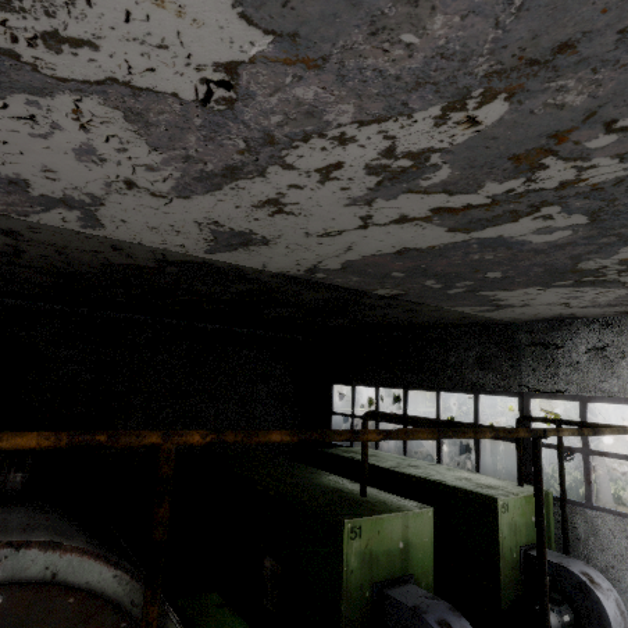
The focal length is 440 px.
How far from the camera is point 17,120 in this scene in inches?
128

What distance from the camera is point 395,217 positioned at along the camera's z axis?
5.08 m

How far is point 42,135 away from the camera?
3.48 metres

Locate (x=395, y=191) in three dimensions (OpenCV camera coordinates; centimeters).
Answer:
(78, -122, 438)

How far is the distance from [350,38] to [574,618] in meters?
10.5

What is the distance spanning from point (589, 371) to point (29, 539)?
37.9 feet

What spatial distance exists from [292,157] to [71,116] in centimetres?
177

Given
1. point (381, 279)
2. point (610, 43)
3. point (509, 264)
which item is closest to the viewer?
point (610, 43)

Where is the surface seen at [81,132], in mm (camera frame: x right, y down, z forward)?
(-1916, -1493, 3426)

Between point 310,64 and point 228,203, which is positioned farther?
point 228,203

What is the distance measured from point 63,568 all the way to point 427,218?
15.5 feet

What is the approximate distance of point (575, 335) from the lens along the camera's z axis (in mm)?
11362

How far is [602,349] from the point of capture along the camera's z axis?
35.7ft

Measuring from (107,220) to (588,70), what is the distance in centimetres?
513

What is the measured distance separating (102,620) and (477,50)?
476 cm

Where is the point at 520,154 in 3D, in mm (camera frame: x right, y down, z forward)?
(1634, -1288, 3646)

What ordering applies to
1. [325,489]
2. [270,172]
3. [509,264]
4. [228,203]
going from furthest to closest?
1. [325,489]
2. [509,264]
3. [228,203]
4. [270,172]

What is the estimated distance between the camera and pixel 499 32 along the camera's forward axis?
2.38 metres

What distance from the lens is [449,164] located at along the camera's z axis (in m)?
3.83

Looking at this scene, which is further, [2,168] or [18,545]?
[2,168]

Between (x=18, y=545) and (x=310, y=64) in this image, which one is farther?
(x=18, y=545)

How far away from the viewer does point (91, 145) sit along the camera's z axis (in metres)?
3.62

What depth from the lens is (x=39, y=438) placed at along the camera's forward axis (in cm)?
298
